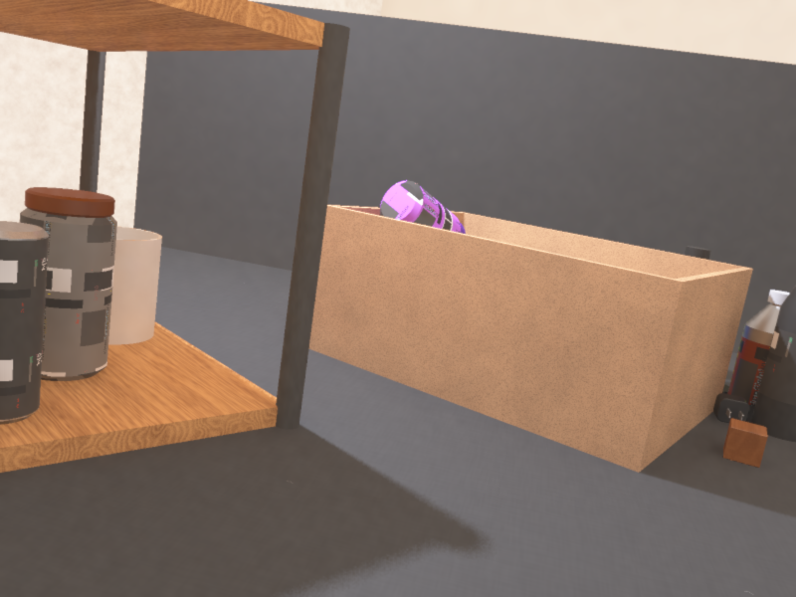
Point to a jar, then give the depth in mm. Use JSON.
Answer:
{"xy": [75, 279], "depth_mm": 566}

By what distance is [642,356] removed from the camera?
61.5cm

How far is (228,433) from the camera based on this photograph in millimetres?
574

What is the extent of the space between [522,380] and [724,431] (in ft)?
0.848

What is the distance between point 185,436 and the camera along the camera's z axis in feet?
1.800

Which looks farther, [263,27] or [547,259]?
[547,259]

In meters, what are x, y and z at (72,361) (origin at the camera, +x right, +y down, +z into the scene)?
(-0.264, 0.051, 0.580)

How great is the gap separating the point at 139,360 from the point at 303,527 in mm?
291

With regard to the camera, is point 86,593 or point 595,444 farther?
point 595,444

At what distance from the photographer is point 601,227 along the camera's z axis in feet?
4.517

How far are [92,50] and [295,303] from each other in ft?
1.758

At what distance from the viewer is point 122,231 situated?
0.758 metres

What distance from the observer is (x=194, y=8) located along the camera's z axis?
1.555 ft

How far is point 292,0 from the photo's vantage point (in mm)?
4428

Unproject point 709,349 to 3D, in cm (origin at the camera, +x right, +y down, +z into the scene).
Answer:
(32.3, 5.3, 74.4)

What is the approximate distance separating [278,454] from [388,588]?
0.585 ft

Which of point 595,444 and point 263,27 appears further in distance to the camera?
point 595,444

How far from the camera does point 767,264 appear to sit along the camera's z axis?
132.6 cm
